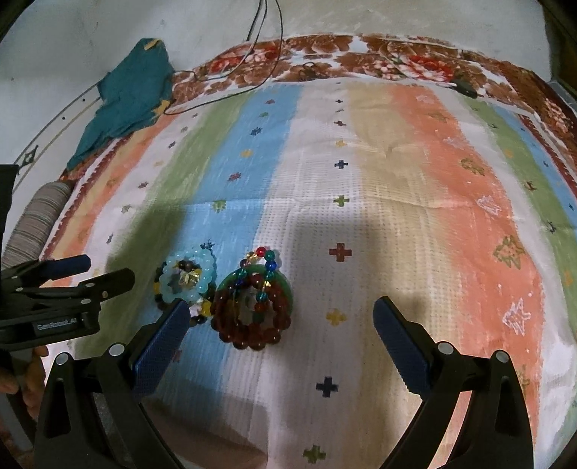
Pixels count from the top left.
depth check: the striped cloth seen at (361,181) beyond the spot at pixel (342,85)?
no
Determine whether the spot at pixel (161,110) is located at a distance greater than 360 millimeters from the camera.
yes
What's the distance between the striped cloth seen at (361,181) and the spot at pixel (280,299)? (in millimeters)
approx. 157 millimeters
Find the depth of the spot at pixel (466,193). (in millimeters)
approx. 209 millimeters
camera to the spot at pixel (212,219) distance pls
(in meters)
approx. 0.260 meters
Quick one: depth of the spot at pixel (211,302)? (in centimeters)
approx. 19.8 centimeters
